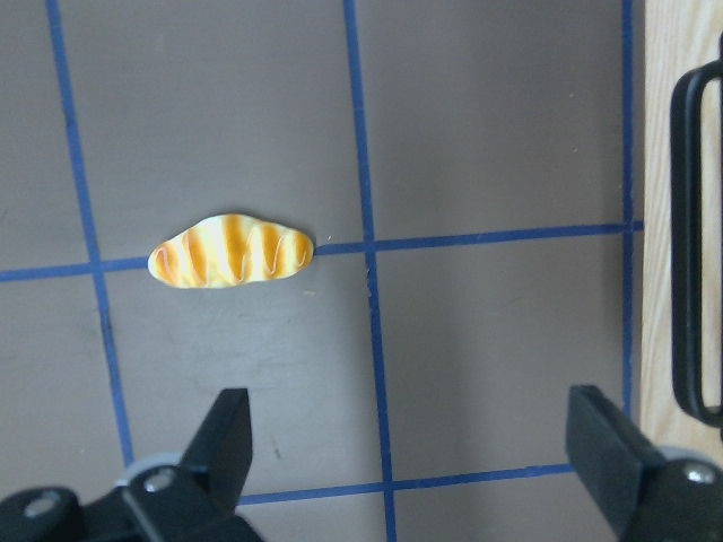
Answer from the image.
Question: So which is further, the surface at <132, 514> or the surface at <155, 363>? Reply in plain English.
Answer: The surface at <155, 363>, I'd say.

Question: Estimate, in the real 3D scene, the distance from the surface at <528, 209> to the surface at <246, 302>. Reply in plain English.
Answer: Estimated: 26.9 cm.

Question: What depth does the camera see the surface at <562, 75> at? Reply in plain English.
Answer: 46.3 cm.

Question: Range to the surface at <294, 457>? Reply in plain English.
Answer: 50.8 cm, roughly.

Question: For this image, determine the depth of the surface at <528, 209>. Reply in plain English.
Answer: Close to 48.1 cm.

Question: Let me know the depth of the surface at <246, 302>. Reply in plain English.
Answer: About 47.8 cm.

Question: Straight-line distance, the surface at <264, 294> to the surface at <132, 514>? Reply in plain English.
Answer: Roughly 39.3 cm.

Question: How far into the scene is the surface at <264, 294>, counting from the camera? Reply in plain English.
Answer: Around 47.8 cm.

